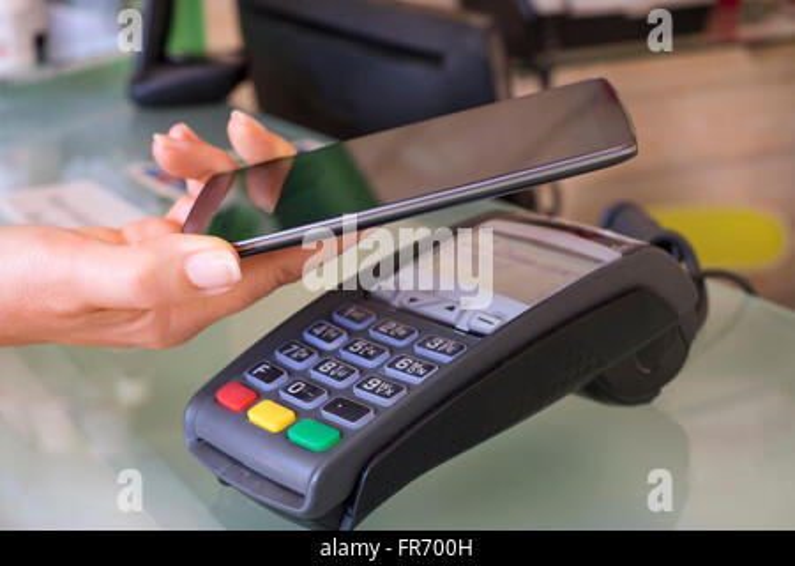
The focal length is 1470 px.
estimated 3D distance, the numeric key on keypad @ <410, 368> to the smartphone @ <417, 168> - 7.3 cm
range the payment terminal @ <440, 367> to the card payment terminal keypad @ <338, 375> - 3.0 cm
distance camera to the smartphone - 46.0 cm
